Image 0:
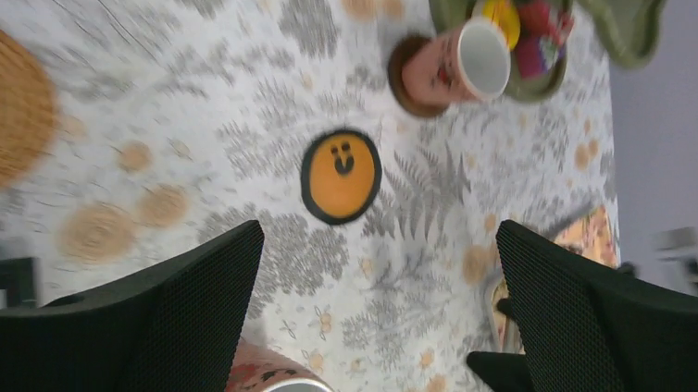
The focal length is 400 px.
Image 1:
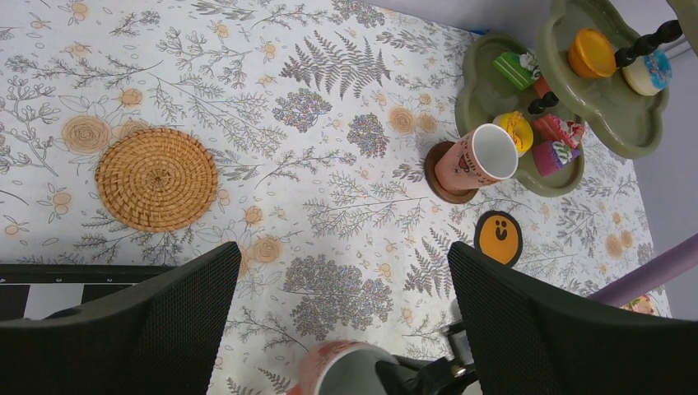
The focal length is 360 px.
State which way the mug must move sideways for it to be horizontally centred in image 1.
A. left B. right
A
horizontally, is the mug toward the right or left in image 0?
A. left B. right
B
